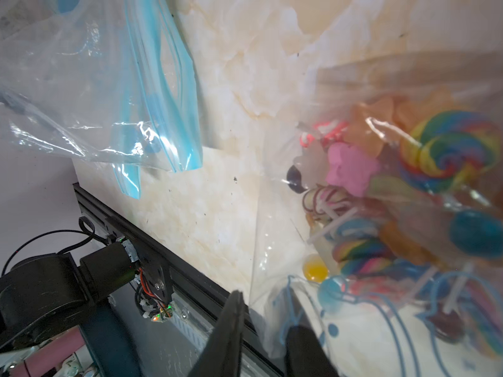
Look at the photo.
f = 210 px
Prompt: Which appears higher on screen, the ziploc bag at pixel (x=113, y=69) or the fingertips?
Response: The ziploc bag at pixel (x=113, y=69).

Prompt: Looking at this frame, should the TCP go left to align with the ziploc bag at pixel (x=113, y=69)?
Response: Yes.

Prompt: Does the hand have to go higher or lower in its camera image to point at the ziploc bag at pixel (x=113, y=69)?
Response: up

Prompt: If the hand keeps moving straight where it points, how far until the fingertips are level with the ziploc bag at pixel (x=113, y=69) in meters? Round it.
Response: 0.13

